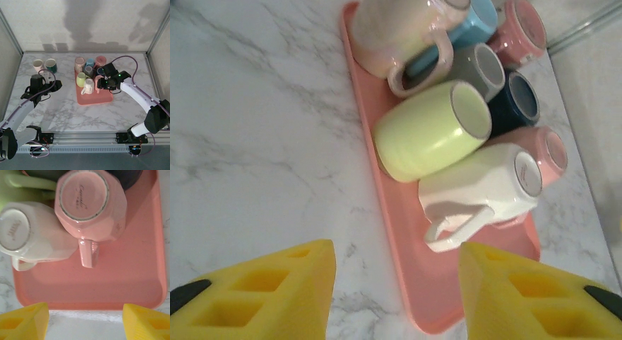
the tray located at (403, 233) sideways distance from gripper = 5 millimeters right.
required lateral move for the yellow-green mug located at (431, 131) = Right.
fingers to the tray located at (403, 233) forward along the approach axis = 151 millimeters.
